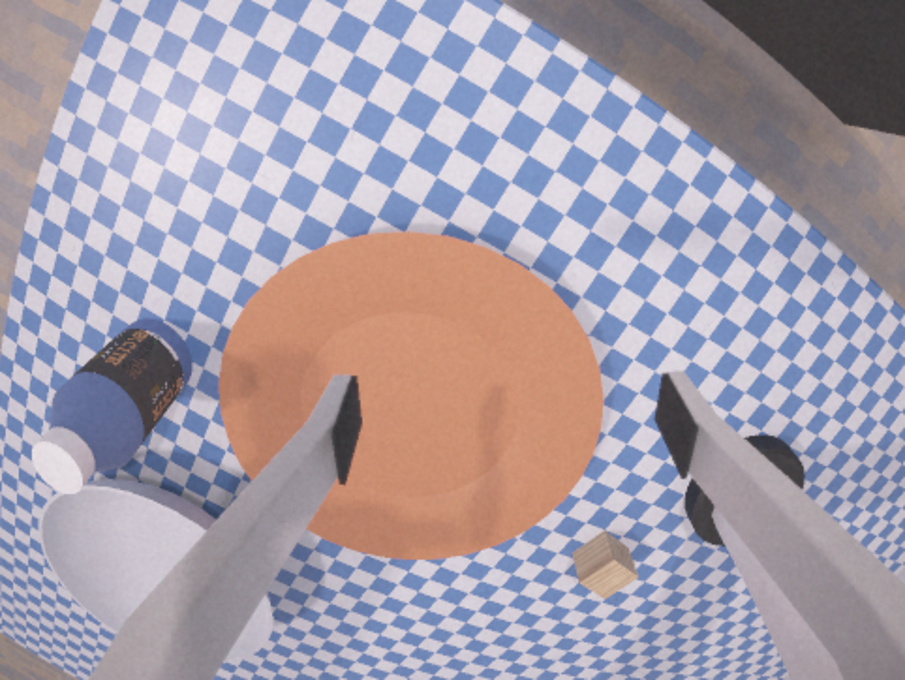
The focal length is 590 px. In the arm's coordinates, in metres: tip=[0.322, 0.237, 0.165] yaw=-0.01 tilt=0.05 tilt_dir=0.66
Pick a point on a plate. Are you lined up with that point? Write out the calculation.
Plate: pixel (432, 389)
Going straight down, the gripper lands at: (479, 234)
Offset right in the picture ≈ -0.028 m
Offset up in the picture ≈ -0.091 m
Picture right, in the arm's axes = (cos(yaw), sin(yaw)) = (cos(-0.01), sin(-0.01)) = (1.000, -0.010)
Picture up, in the arm's axes = (-sin(yaw), cos(yaw)) = (0.010, 1.000)
Move = offset right · picture right + offset up · picture up = -0.028 · (1.000, -0.010) + (-0.091) · (0.010, 1.000) = (-0.029, -0.091) m
New position = tip + move = (0.322, 0.237) + (-0.029, -0.091) = (0.293, 0.146) m
Length of the move = √((-0.029)² + (-0.091)²) = 0.096 m
Lined up (within 0.02 m)? 0.096 ≥ 0.02, so no
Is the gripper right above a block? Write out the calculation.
Block: pixel (605, 566)
Going straight down, the gripper lands at: (479, 234)
Offset right in the picture ≈ 0.082 m
Offset up in the picture ≈ -0.221 m
Picture right, in the arm's axes = (cos(yaw), sin(yaw)) = (cos(-0.01), sin(-0.01)) = (1.000, -0.010)
Picture up, in the arm's axes = (-sin(yaw), cos(yaw)) = (0.010, 1.000)
Move = offset right · picture right + offset up · picture up = 0.082 · (1.000, -0.010) + (-0.221) · (0.010, 1.000) = (0.080, -0.222) m
New position = tip + move = (0.322, 0.237) + (0.080, -0.222) = (0.402, 0.015) m
Length of the move = √(0.080² + (-0.222)²) = 0.236 m
Lined up (within 0.02 m)? 0.236 ≥ 0.02, so no
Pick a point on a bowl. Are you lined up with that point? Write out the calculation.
Bowl: pixel (128, 551)
Going straight down, the gripper lands at: (479, 234)
Offset right in the picture ≈ -0.279 m
Offset up in the picture ≈ -0.248 m
Picture right, in the arm's axes = (cos(yaw), sin(yaw)) = (cos(-0.01), sin(-0.01)) = (1.000, -0.010)
Picture up, in the arm's axes = (-sin(yaw), cos(yaw)) = (0.010, 1.000)
Move = offset right · picture right + offset up · picture up = -0.279 · (1.000, -0.010) + (-0.248) · (0.010, 1.000) = (-0.281, -0.245) m
New position = tip + move = (0.322, 0.237) + (-0.281, -0.245) = (0.041, -0.008) m
Length of the move = √((-0.281)² + (-0.245)²) = 0.373 m
Lined up (within 0.02 m)? 0.373 ≥ 0.02, so no
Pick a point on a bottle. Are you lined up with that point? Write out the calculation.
Bottle: pixel (111, 404)
Going straight down, the gripper lands at: (479, 234)
Offset right in the picture ≈ -0.182 m
Offset up in the picture ≈ -0.058 m
Picture right, in the arm's axes = (cos(yaw), sin(yaw)) = (cos(-0.01), sin(-0.01)) = (1.000, -0.010)
Picture up, in the arm's axes = (-sin(yaw), cos(yaw)) = (0.010, 1.000)
Move = offset right · picture right + offset up · picture up = -0.182 · (1.000, -0.010) + (-0.058) · (0.010, 1.000) = (-0.183, -0.056) m
New position = tip + move = (0.322, 0.237) + (-0.183, -0.056) = (0.139, 0.181) m
Length of the move = √((-0.183)² + (-0.056)²) = 0.191 m
Lined up (within 0.02 m)? 0.191 ≥ 0.02, so no
